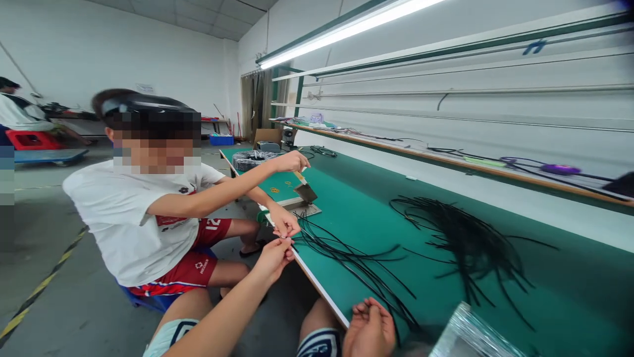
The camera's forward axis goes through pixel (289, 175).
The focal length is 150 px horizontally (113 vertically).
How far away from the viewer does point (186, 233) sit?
731 mm

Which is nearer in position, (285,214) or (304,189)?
(285,214)

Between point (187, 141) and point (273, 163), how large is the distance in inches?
11.04

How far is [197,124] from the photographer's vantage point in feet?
1.635

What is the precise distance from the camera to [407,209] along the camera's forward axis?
0.821m

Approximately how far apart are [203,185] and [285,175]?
0.447m

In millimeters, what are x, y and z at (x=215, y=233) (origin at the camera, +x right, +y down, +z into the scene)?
(-413, 431, 863)

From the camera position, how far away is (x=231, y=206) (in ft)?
6.094

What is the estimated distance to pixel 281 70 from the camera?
2.305 m

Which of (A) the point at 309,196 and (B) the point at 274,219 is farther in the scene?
(A) the point at 309,196

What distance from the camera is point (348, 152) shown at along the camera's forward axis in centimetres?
184.9

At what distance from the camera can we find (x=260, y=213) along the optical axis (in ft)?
2.152

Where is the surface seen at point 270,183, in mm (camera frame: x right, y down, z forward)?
(-112, 63, 917)

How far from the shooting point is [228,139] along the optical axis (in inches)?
191.60

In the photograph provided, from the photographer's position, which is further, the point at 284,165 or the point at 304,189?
the point at 304,189

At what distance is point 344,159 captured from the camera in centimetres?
160.2

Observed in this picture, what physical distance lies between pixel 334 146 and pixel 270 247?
1.880 metres

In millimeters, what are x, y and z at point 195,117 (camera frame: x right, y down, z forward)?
(-299, -248, 491)

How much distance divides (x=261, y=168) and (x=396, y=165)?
160.6cm

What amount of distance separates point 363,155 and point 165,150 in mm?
1800

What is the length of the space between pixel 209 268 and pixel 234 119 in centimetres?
535.5
